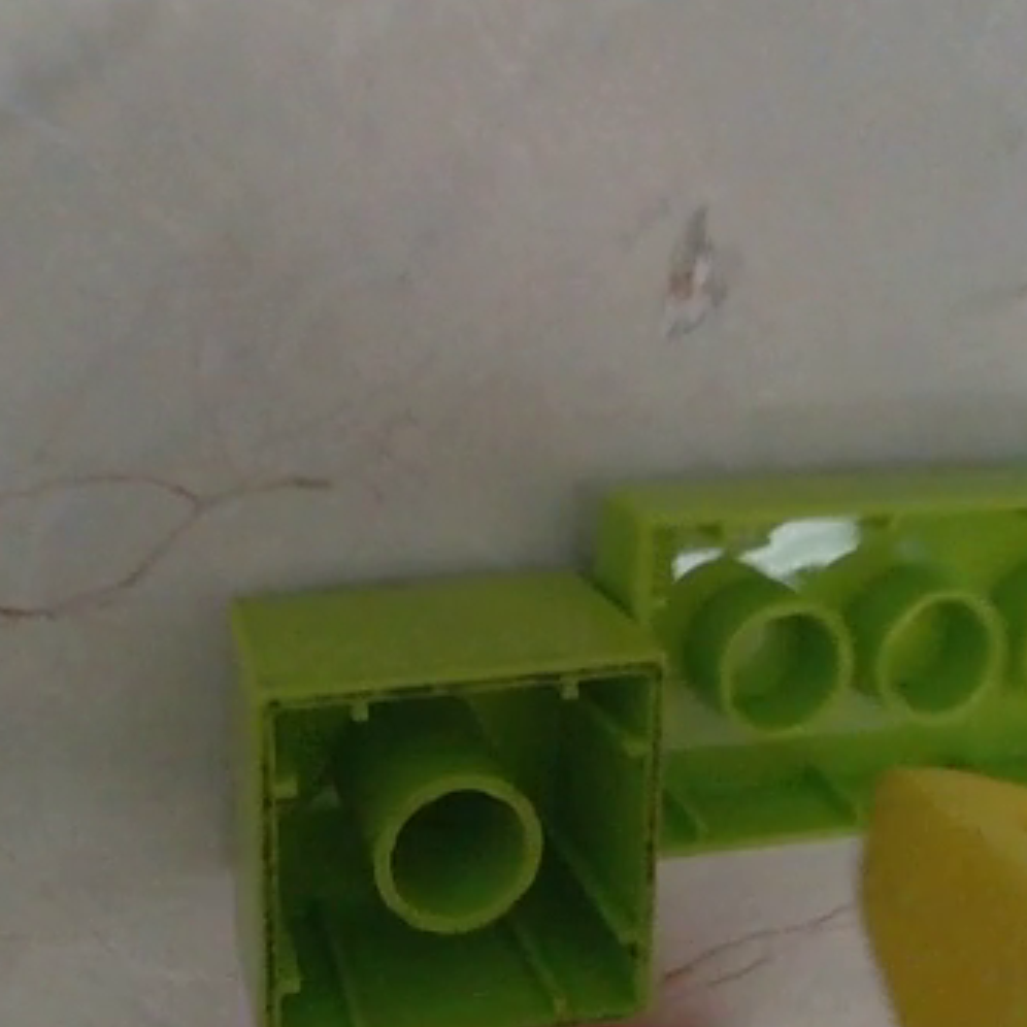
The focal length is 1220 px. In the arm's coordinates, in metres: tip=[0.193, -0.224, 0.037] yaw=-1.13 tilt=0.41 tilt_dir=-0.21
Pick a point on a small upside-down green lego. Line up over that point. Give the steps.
Small upside-down green lego: pixel (450, 855)
Going straight down, the gripper lands at: (379, 837)
Error right in the image ≈ 0.007 m
Error up in the image ≈ -0.004 m
Image right, in the arm's axes = (cos(yaw), sin(yaw)) = (cos(-1.13), sin(-1.13)) = (0.427, -0.904)
Image up, in the arm's axes = (-sin(yaw), cos(yaw)) = (0.904, 0.427)
Move = error right × image right + error up × image up = 0.007 × (0.427, -0.904) + (-0.004) × (0.904, 0.427) = (-0.001, -0.008) m
Target = tip + move = (0.193, -0.224) + (-0.001, -0.008) = (0.192, -0.232) m
Length of the move = √((-0.001)² + (-0.008)²) = 0.008 m
Lined up already (within 0.02 m)? 0.008 < 0.02, so yes
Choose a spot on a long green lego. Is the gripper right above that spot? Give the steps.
Long green lego: pixel (945, 657)
Going straight down, the gripper lands at: (379, 837)
Error right in the image ≈ 0.058 m
Error up in the image ≈ 0.006 m
Image right, in the arm's axes = (cos(yaw), sin(yaw)) = (cos(-1.13), sin(-1.13)) = (0.427, -0.904)
Image up, in the arm's axes = (-sin(yaw), cos(yaw)) = (0.904, 0.427)
Move = error right × image right + error up × image up = 0.058 × (0.427, -0.904) + 0.006 × (0.904, 0.427) = (0.030, -0.050) m
Target = tip + move = (0.193, -0.224) + (0.030, -0.050) = (0.223, -0.274) m
Length of the move = √(0.030² + (-0.050)²) = 0.058 m
Lined up (within 0.02 m)? 0.058 ≥ 0.02, so no
